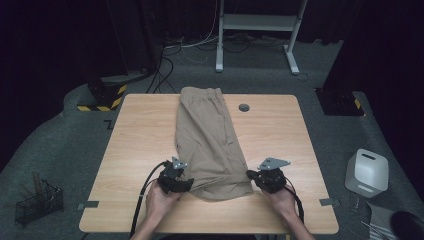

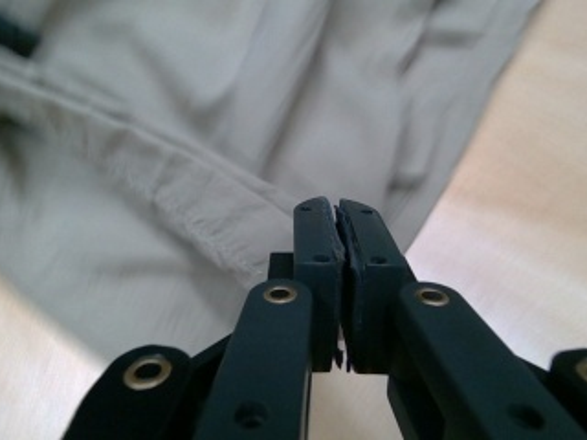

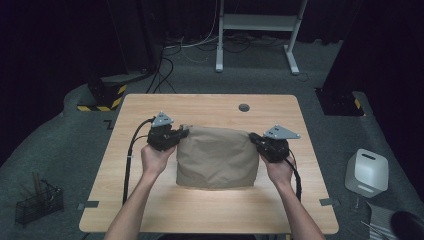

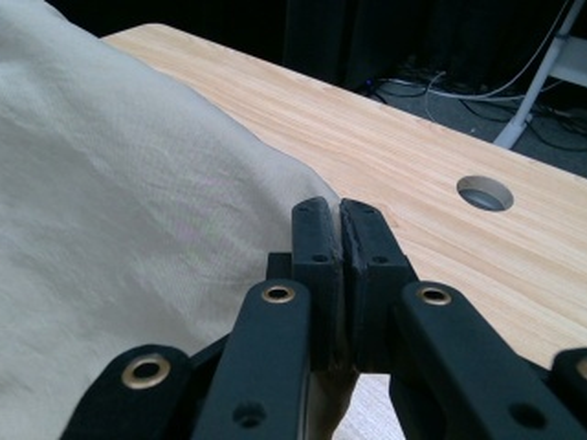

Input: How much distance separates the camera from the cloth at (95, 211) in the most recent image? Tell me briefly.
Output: Close to 15.7 centimeters.
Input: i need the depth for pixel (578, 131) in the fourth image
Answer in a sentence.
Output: The camera is 171.8 centimeters from pixel (578, 131) in the fourth image.
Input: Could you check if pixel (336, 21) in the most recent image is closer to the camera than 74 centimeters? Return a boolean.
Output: False
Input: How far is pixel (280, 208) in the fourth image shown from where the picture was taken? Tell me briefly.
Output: 12.5 centimeters, roughly.
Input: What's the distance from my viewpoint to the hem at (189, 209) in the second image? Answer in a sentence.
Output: I'd estimate 15.8 centimeters.
